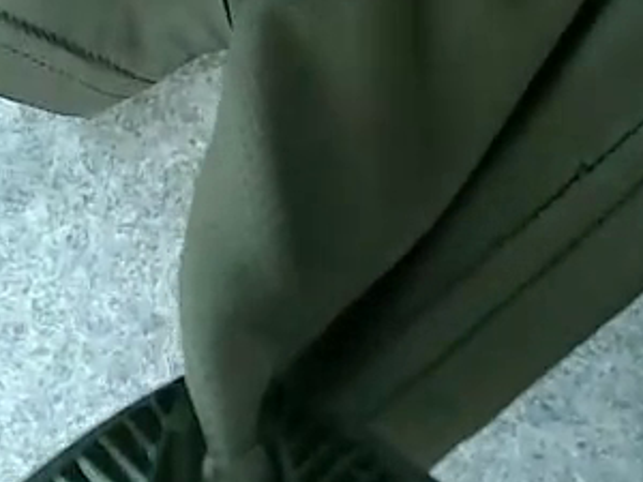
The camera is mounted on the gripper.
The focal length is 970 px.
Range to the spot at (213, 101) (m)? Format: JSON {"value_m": 0.227}
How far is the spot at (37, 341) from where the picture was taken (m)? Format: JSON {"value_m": 0.247}
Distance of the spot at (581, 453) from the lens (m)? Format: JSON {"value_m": 0.208}
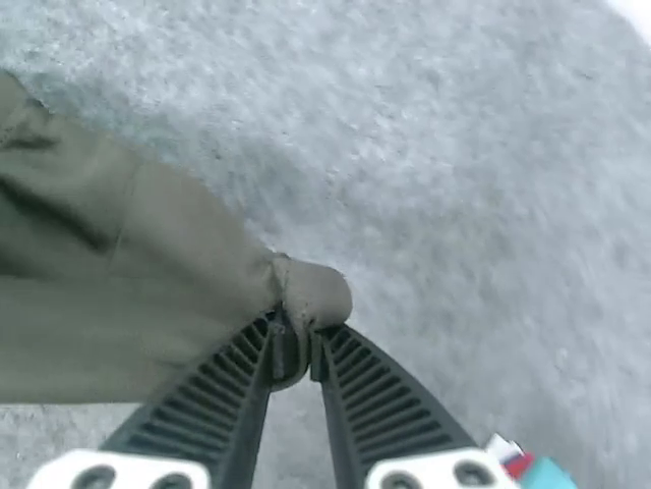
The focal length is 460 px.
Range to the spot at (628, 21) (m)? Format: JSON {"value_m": 0.266}
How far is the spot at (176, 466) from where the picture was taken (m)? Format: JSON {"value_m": 0.073}
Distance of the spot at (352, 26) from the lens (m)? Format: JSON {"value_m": 0.225}
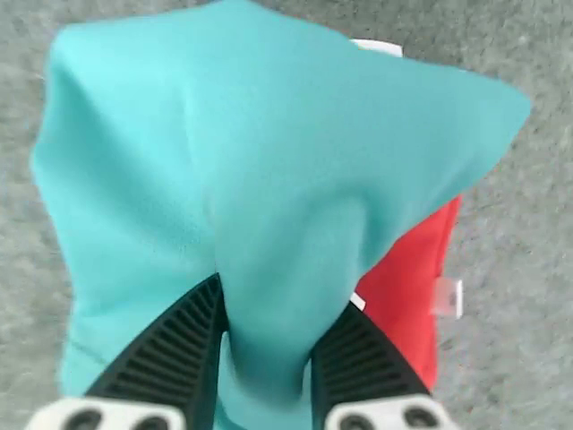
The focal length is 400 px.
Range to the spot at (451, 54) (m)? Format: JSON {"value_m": 0.231}
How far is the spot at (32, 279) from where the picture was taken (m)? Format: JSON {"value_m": 0.224}
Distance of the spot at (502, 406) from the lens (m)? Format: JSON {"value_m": 0.278}
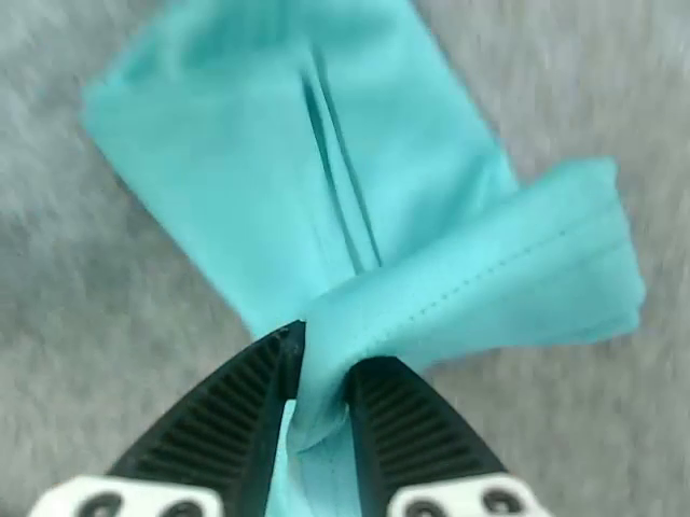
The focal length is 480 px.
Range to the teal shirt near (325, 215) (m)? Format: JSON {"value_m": 0.205}
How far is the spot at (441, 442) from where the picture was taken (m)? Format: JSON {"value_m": 0.090}
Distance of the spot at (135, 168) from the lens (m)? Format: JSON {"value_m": 0.197}
